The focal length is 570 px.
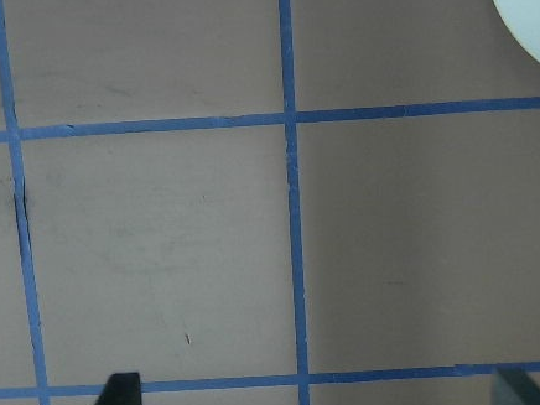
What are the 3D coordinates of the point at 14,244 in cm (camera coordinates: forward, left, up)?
(51.2, 22.8, -3.7)

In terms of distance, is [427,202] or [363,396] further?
[363,396]

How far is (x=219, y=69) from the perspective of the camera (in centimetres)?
48.1

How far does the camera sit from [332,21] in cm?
47.3

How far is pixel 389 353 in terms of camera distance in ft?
1.725

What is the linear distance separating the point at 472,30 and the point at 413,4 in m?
0.055

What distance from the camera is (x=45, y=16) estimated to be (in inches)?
18.71

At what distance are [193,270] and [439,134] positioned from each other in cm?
24.5

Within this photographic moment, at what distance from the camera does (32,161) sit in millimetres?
498

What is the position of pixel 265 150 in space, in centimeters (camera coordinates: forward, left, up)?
(49.3, 0.4, 4.5)

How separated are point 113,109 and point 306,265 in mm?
217

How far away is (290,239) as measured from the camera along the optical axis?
50.8 cm

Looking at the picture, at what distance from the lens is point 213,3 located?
18.56 inches

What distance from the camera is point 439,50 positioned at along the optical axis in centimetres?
47.6

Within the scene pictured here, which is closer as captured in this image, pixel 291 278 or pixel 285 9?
pixel 285 9

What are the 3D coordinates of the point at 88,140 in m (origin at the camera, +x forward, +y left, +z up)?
(0.494, 0.157, 0.054)

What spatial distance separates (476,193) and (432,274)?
0.264 ft

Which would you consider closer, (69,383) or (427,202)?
(427,202)

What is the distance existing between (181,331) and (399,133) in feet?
0.861

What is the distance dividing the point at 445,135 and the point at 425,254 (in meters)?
0.106

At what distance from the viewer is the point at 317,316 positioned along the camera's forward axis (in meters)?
0.520
